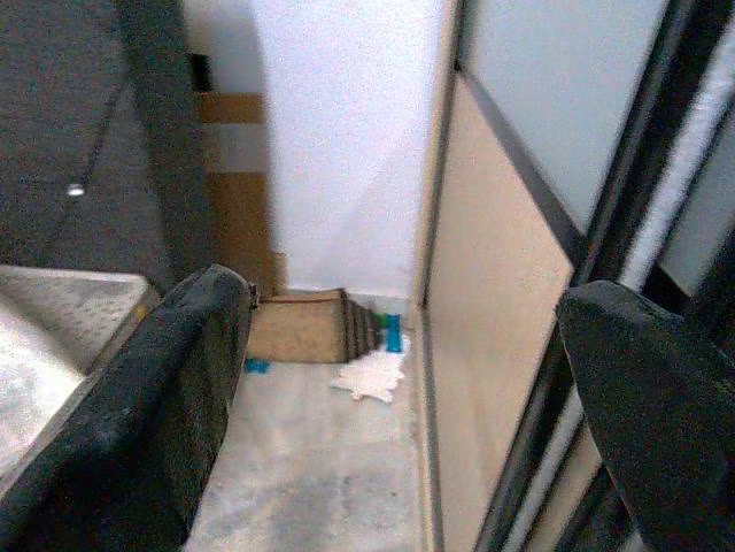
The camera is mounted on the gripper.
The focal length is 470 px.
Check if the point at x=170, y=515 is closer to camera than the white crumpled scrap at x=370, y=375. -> yes
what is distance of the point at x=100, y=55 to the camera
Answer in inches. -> around 24.3 inches
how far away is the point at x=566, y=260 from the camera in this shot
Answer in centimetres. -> around 31.5 centimetres
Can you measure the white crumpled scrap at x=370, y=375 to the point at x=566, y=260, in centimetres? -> around 83.4 centimetres
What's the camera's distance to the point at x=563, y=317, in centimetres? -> around 10.2 centimetres
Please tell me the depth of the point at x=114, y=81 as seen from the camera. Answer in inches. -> around 24.9 inches
